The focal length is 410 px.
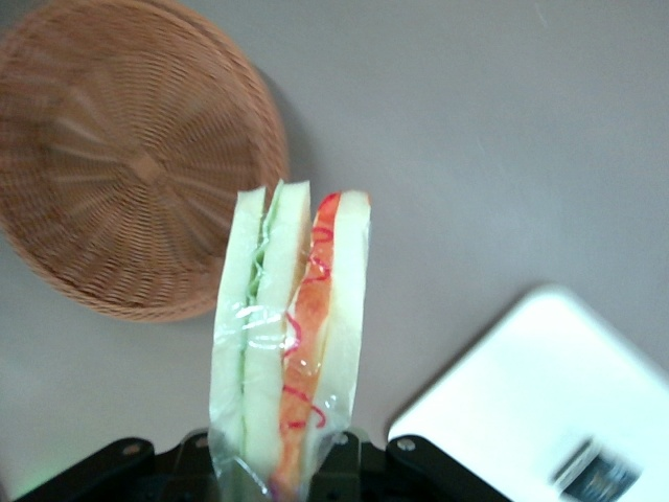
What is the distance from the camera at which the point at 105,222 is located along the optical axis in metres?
0.421

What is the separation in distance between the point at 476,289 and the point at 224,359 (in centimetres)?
35.5

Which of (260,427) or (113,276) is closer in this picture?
(260,427)

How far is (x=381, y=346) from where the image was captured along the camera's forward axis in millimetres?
445

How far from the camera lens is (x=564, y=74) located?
0.365 meters

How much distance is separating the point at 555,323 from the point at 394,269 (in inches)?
7.01

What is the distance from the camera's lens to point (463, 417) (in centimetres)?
45.7

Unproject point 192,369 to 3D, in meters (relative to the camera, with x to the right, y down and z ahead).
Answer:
(-0.168, 0.132, 0.470)

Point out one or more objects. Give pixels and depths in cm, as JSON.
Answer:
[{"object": "sandwich", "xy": [294, 325], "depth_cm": 11.2}, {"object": "basket", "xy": [124, 158], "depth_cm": 40.4}]

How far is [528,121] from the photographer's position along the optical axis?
37.7 cm

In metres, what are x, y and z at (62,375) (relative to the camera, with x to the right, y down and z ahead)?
(-0.331, 0.144, 0.485)

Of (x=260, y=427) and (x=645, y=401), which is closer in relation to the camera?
(x=260, y=427)

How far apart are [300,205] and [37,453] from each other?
60.0 cm

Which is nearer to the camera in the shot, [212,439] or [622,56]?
[212,439]

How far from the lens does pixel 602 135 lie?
1.232 feet

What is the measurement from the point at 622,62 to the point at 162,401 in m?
0.592

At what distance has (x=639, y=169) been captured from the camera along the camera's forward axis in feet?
1.248

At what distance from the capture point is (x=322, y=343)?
0.112 m
